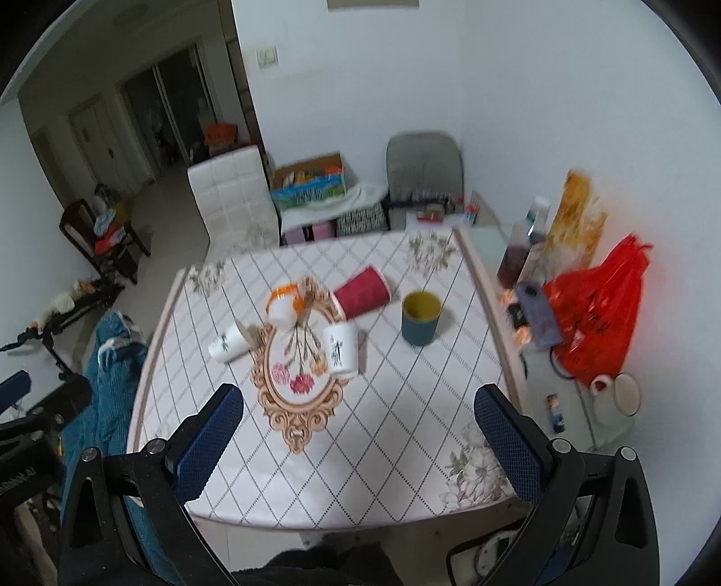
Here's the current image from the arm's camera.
Input: How far back from the lens is the spot at column 291, row 86? Report lengths in inches. Digits only.
Output: 36.6
Input: Need to know the nearer one: the spot at column 434, row 170 or the spot at column 305, row 294.
Output: spot at column 305, row 294
Input: I want to know how far the spot at column 576, row 373 is from the camera. Report lengths in inches. Digits only.
Output: 17.7
Input: Depth to the spot at column 501, row 159, please. Report lengths in inches. Digits only.
Output: 33.9
Input: Please give distance of the spot at column 501, row 159 from the spot at column 291, row 86. Report lengths in inches. Digits only.
Output: 37.7
Input: Let me know the depth of the spot at column 482, row 224. Report lengths in inches. Digits only.
Output: 44.9
